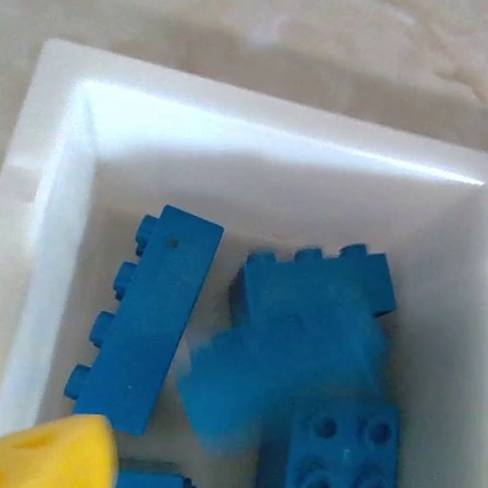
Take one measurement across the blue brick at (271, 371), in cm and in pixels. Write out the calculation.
Actual size ≈ 6.0 cm
Opposite edges: (182, 402), (383, 333)
Apparent size = √((383 − 182)² + (402 − 333)²) = 213 px
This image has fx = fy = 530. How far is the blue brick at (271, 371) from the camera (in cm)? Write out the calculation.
Depth = focal length × actual size / apparent size = 530 × 6.0 / 213 = 14.9 cm
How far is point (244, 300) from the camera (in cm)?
15.6
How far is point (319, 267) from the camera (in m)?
0.161
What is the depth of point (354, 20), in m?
0.239
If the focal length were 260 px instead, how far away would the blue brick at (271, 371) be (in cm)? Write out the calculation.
Depth = focal length × actual size / apparent size = 260 × 6.0 / 213 = 7.3 cm
